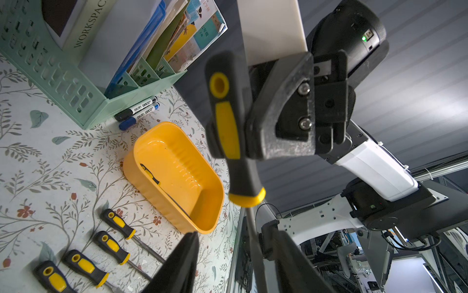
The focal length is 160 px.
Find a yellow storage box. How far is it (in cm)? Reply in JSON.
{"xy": [187, 195], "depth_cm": 42.2}
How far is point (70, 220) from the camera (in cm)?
23.0
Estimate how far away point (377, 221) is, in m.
0.336
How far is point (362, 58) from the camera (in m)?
0.177
